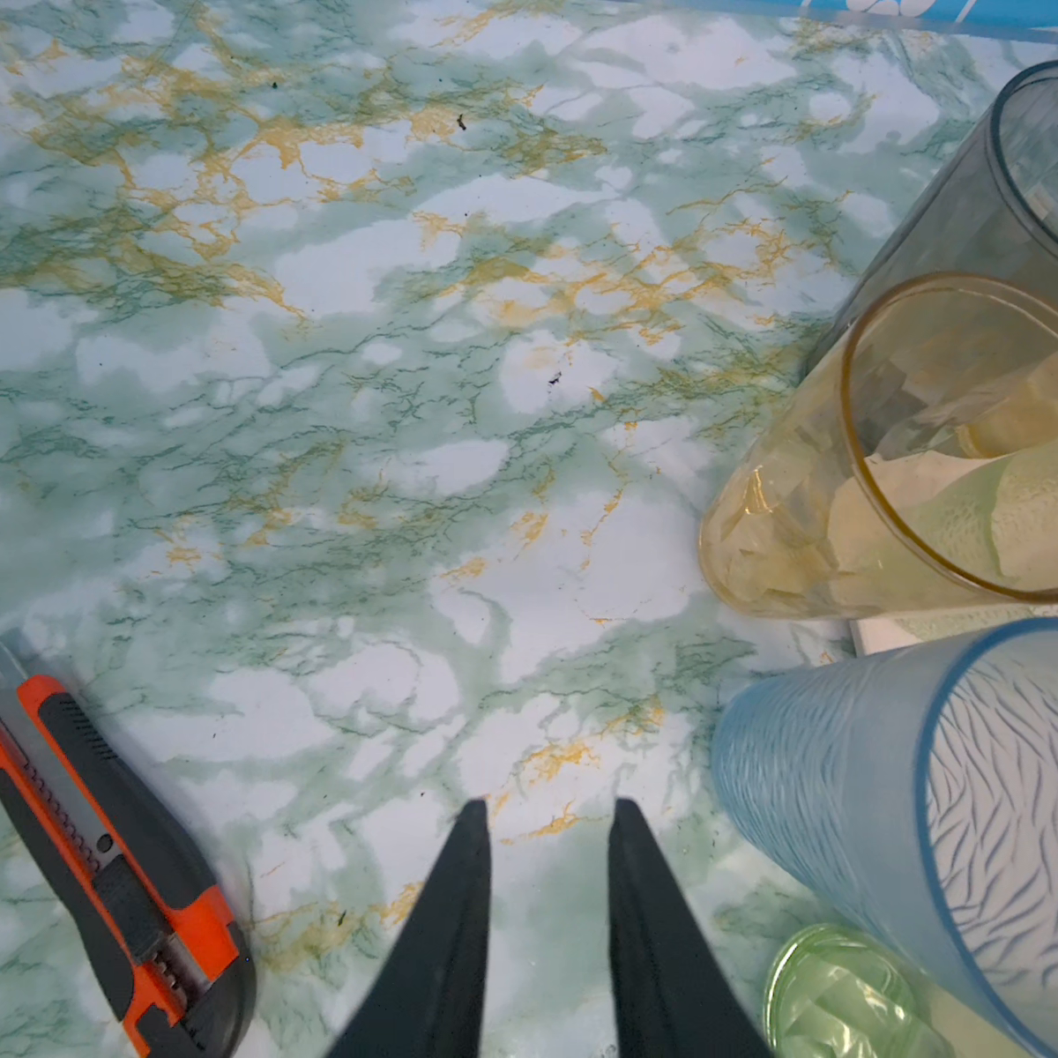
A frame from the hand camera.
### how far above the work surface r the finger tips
15.7 centimetres.

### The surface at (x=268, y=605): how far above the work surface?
0.0 centimetres.

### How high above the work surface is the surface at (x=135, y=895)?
1.8 centimetres.

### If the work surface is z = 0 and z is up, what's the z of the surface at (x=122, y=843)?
1.5 centimetres.

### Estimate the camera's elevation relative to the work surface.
26.2 centimetres.

